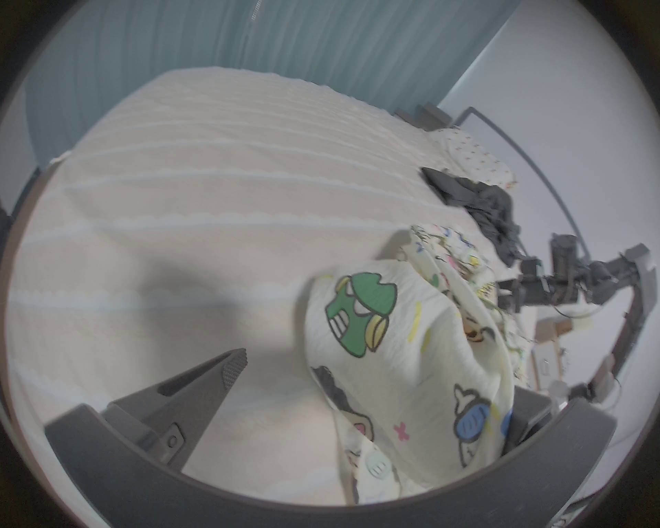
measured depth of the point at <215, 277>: 0.127 meters.
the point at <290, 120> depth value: 0.312 meters.
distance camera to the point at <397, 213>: 0.275 meters.
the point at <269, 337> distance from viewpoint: 0.124 meters.
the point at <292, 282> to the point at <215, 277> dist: 0.065 meters.
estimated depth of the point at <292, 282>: 0.152 meters.
